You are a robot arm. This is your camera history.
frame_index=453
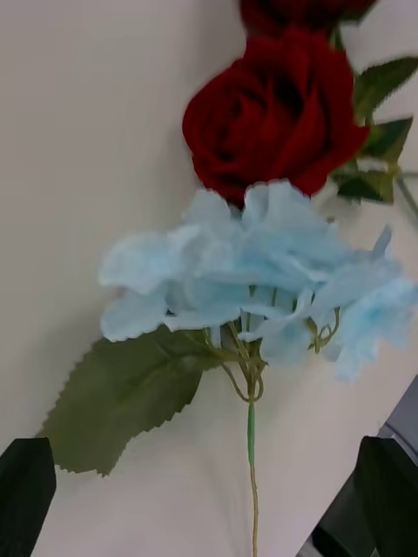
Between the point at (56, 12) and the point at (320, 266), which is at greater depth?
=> The point at (56, 12).
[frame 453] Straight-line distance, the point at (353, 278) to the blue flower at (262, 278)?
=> Approx. 3 centimetres.
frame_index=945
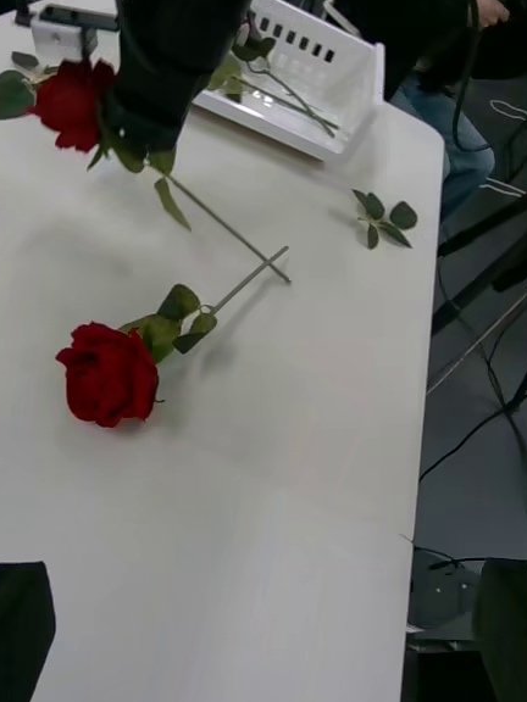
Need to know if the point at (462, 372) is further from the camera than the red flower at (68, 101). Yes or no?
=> Yes.
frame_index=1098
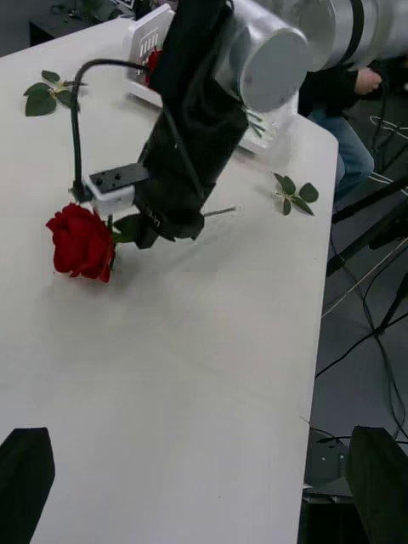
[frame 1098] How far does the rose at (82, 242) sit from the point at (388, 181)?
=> Approx. 320 centimetres.
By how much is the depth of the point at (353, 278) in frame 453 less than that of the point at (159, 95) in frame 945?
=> 26 centimetres.
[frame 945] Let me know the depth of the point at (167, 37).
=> Approx. 34 centimetres.
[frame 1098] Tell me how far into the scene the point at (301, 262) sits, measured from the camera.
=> Approx. 59 centimetres.
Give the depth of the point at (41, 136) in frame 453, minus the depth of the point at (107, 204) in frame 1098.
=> -17 centimetres.
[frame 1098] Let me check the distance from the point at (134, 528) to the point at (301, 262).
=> Approx. 46 centimetres.
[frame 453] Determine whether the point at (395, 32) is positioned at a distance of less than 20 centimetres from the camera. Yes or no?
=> No.
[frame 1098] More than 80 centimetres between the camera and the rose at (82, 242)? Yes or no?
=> No.
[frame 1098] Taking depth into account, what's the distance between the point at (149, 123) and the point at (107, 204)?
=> Approx. 42 centimetres.
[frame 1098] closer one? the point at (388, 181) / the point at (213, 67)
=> The point at (213, 67).
